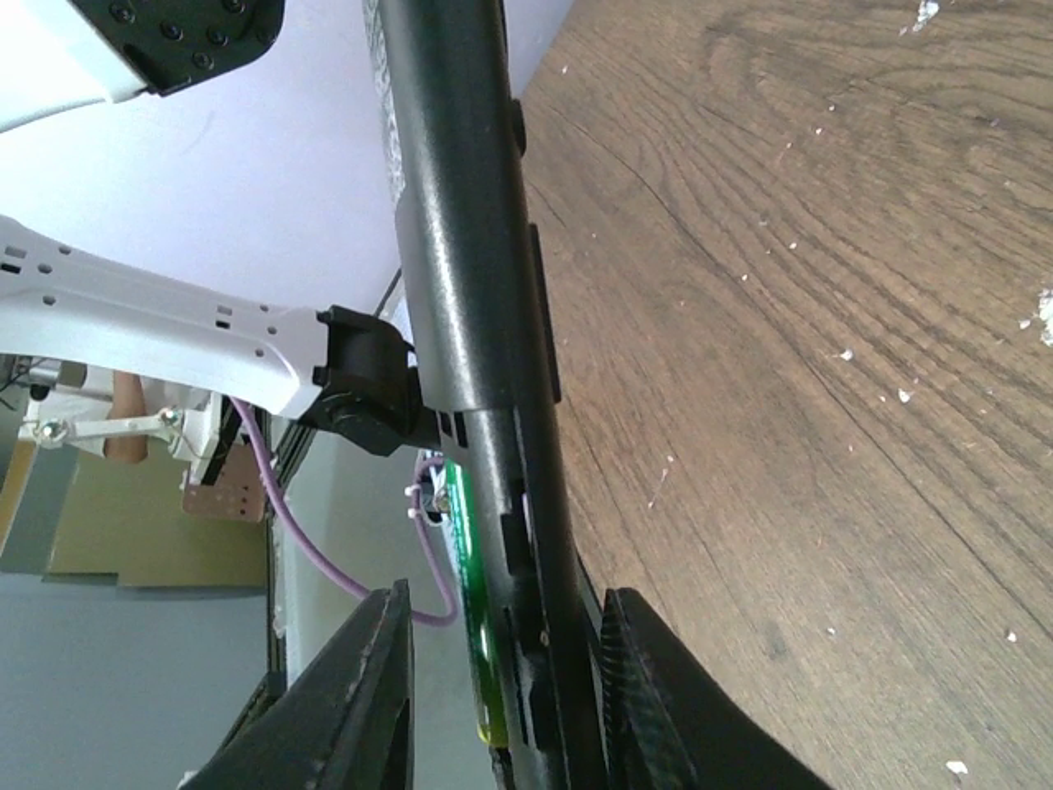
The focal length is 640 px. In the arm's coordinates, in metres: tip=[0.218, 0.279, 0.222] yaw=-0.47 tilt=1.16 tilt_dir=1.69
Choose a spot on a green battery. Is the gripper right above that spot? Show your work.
Green battery: at (458, 486)
Going straight down, the gripper lands at: (1028, 666)
Error right in the image ≈ 0.011 m (as if seen from straight overhead; perspective puts the point's pixel left of the landing spot)
Error up in the image ≈ 0.014 m
Image right, in the arm's axes = (cos(yaw), sin(yaw)) = (cos(-0.47), sin(-0.47)) = (0.892, -0.453)
Image up, in the arm's axes = (-sin(yaw), cos(yaw)) = (0.453, 0.892)
Move = error right × image right + error up × image up = 0.011 × (0.892, -0.453) + 0.014 × (0.453, 0.892) = (0.016, 0.008) m
Goal = tip + move = (0.218, 0.279) + (0.016, 0.008) = (0.234, 0.287) m
Length of the move = √(0.016² + 0.008²) = 0.018 m
Lined up (within 0.02 m)? 0.018 < 0.02, so yes
